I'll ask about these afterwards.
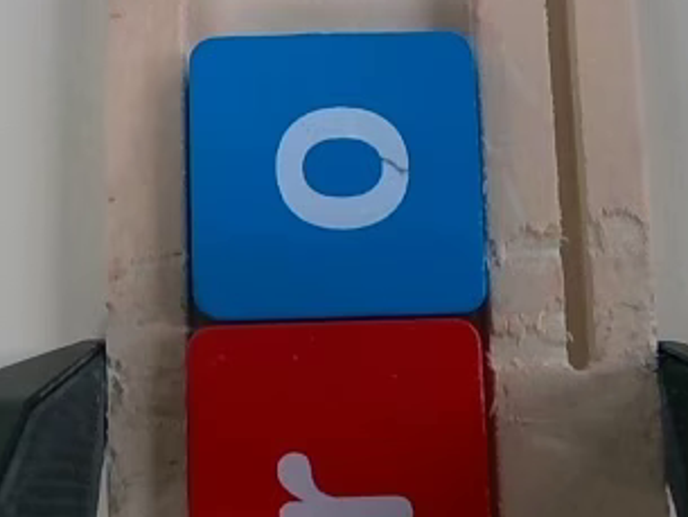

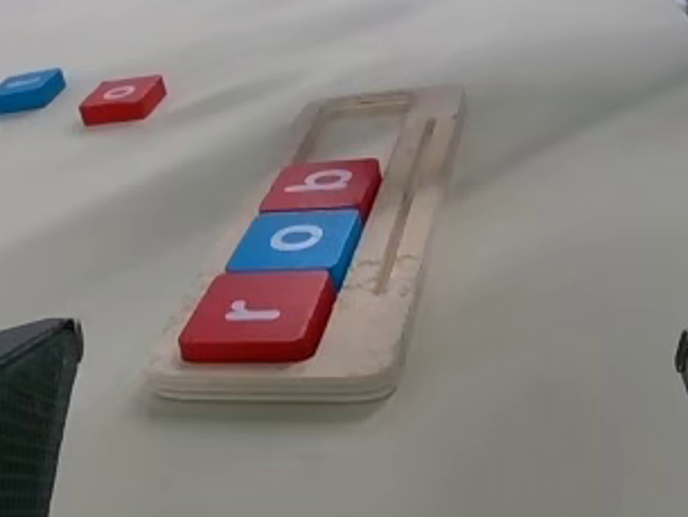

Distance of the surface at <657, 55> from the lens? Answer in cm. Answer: ~31.9 centimeters.
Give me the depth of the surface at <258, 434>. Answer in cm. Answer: ~18.6 centimeters.
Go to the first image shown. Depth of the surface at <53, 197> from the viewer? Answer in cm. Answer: ~11.1 centimeters.
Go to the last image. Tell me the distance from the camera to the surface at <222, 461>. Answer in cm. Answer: ~18.1 centimeters.
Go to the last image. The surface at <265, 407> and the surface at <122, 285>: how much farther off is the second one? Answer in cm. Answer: ~6.2 centimeters.
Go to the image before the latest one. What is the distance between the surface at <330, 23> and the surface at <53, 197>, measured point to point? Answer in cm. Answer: ~4.0 centimeters.
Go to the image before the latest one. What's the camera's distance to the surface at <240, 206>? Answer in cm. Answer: ~9.7 centimeters.
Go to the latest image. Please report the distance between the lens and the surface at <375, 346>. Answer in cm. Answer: ~19.4 centimeters.
